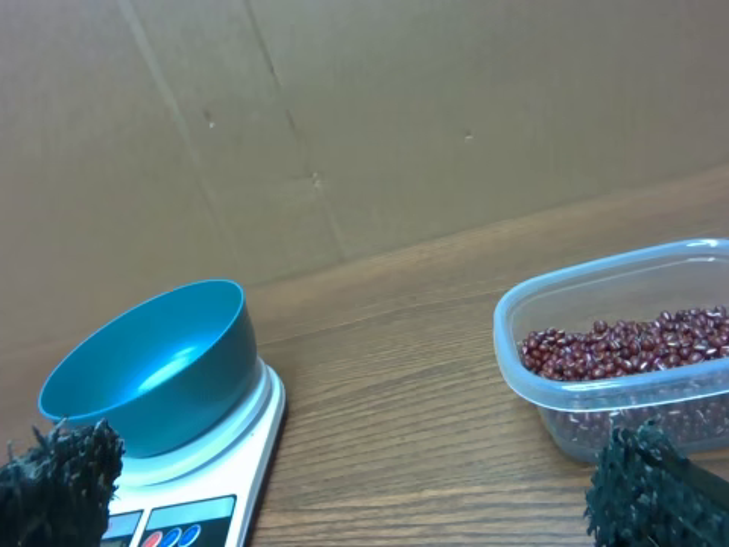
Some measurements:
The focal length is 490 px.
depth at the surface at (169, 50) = 56.9 centimetres
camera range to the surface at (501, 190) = 59.1 centimetres
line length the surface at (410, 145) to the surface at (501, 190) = 12.2 centimetres
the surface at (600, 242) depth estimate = 48.6 centimetres
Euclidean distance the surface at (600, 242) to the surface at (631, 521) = 44.8 centimetres
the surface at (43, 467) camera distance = 7.3 centimetres
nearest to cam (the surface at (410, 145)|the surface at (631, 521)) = the surface at (631, 521)
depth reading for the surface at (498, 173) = 58.3 centimetres
